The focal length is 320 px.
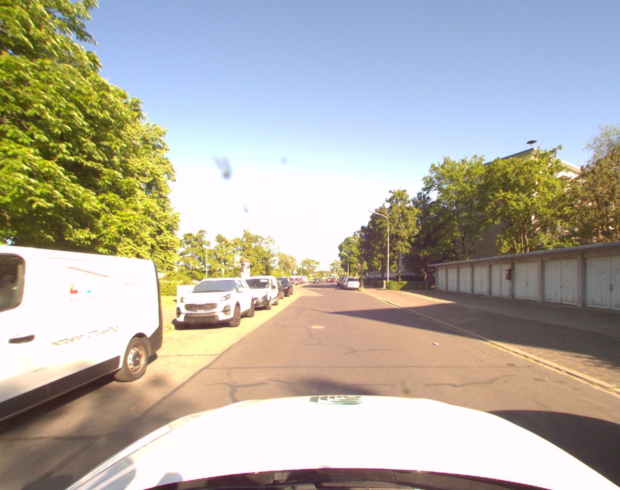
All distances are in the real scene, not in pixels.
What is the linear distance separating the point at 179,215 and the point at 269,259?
130 feet

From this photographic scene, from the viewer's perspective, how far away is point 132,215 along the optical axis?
34.7ft

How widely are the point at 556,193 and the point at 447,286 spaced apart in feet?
42.2

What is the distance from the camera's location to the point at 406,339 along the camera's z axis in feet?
24.8

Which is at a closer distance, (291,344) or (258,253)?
(291,344)

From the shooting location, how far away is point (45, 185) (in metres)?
7.34

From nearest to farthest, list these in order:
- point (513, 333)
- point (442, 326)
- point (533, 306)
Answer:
point (513, 333)
point (442, 326)
point (533, 306)

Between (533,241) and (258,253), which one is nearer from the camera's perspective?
(533,241)

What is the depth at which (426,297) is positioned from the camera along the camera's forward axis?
915 inches

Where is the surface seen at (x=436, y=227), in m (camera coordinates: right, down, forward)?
(17.07, -2.34, 41.87)

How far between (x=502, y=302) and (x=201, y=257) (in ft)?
144

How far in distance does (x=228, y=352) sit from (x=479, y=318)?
9510 millimetres

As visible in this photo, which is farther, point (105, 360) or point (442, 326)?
point (442, 326)

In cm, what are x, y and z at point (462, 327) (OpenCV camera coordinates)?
(477, 253, 935)

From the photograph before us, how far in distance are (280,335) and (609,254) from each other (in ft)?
47.2

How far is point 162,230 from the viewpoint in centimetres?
2595

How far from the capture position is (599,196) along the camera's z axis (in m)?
19.9

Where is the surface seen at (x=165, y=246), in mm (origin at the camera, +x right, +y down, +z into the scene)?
(-11348, 219, 26021)

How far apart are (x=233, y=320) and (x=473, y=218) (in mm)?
32835

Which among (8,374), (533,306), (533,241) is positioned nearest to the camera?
(8,374)

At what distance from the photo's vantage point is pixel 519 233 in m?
32.4

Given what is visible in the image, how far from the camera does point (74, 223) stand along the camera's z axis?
9.11 meters

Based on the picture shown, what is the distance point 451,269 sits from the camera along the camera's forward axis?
1178 inches
